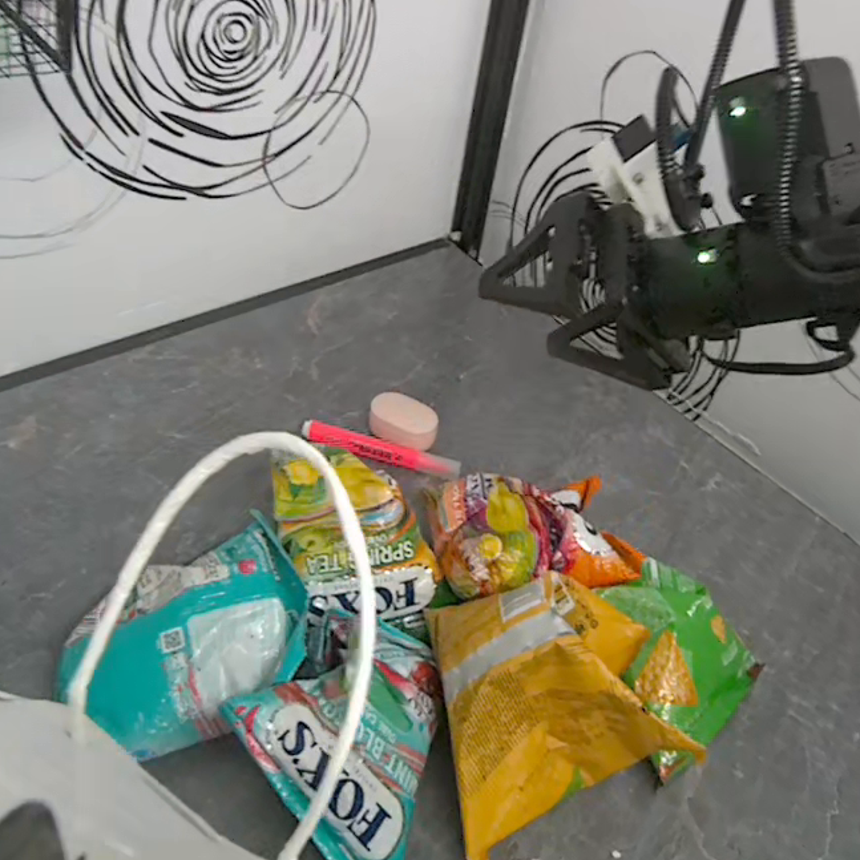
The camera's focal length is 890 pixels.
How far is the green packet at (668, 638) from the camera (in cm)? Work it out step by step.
True size ≈ 10.9 cm
Opposite edges: (628, 585), (729, 720)
Size in the image = sqrt((729 - 628)^2 + (720 - 585)^2) = 169 px
Distance = focal length * true size / size in the image = 890 * 10.9 / 169 = 57.4 cm
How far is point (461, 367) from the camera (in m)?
0.852
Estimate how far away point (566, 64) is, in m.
0.934
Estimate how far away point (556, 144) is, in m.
0.972
